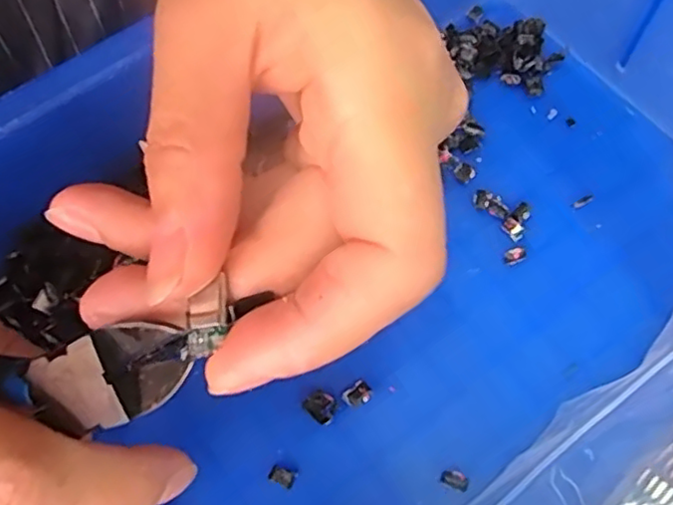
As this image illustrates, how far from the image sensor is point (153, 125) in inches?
4.88

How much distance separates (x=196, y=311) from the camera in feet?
0.412

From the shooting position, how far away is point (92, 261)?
23.0 centimetres

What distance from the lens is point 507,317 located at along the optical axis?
0.776 ft

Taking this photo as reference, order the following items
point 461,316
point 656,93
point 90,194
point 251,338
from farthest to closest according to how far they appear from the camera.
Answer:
point 656,93 > point 461,316 > point 90,194 > point 251,338

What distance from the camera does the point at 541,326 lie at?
235 mm

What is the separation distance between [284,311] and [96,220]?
5.7cm

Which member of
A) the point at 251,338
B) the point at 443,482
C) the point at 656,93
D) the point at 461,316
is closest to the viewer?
the point at 251,338

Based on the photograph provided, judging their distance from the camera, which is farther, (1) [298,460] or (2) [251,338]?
(1) [298,460]

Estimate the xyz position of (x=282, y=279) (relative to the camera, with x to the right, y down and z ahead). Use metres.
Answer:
(-0.010, 0.005, 0.123)

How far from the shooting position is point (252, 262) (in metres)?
0.125

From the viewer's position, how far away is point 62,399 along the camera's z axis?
0.432 feet

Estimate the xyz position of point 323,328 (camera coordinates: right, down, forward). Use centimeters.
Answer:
(-0.2, 1.3, 11.0)

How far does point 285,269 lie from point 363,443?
0.117 metres

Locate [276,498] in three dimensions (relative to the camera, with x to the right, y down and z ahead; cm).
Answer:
(-2.0, 8.1, 21.3)

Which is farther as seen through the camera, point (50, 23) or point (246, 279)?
point (50, 23)

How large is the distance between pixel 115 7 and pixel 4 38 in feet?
0.131

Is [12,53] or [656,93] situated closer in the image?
[12,53]

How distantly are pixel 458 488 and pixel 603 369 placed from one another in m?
0.068

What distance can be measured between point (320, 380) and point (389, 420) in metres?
0.028

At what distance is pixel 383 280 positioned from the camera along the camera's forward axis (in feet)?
0.352

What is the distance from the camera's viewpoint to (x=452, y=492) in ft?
0.695

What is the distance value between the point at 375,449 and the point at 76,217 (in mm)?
127
